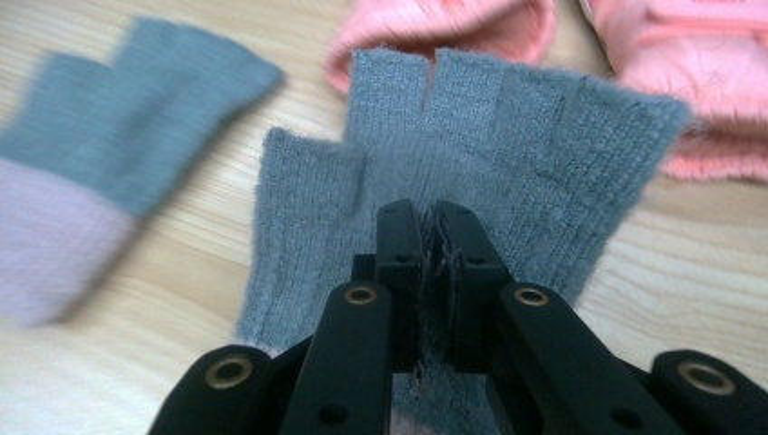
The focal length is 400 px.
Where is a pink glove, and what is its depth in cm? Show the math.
Location: (500, 28)
Endpoints: (332, 46), (547, 46)
Span in pixels = 547 - 332 = 215 px
True span: about 9.3 cm
Depth = focal length * true span / span in pixels = 400 * 9.3 / 215 = 17.3 cm
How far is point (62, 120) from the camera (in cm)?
18.2
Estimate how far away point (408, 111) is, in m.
0.116
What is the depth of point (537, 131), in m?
0.103
